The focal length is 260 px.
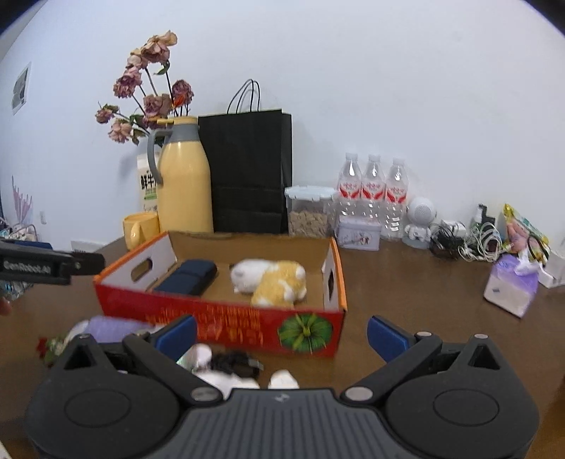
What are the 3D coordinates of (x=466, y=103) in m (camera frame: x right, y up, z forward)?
(0.511, 0.423, 0.508)

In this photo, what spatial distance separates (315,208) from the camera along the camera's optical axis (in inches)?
23.96

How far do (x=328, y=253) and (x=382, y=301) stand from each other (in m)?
0.128

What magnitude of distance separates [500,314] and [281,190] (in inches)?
21.76

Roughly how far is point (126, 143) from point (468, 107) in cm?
115.6

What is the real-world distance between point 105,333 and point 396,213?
0.673 metres

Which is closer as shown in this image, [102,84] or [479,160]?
[479,160]

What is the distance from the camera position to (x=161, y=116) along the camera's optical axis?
55.3 cm

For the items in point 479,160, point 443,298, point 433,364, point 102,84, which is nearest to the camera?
point 433,364

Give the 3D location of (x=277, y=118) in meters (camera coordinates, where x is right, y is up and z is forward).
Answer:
(-0.015, 0.322, 0.564)

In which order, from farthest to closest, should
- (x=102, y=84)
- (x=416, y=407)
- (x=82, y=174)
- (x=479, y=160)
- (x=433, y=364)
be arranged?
(x=82, y=174) → (x=102, y=84) → (x=479, y=160) → (x=433, y=364) → (x=416, y=407)

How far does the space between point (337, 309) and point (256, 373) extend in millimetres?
111

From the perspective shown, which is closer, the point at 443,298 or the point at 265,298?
the point at 265,298

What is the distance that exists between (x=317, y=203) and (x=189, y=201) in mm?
297

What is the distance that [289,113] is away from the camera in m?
0.657

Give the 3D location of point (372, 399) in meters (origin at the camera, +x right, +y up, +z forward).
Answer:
(0.022, -0.035, 0.055)

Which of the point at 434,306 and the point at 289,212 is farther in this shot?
the point at 289,212

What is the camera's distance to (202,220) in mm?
609

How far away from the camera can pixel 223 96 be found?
675 mm

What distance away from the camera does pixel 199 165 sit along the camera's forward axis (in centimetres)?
56.2

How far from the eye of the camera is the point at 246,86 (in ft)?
2.107

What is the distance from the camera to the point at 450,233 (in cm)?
58.9

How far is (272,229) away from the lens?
672 mm
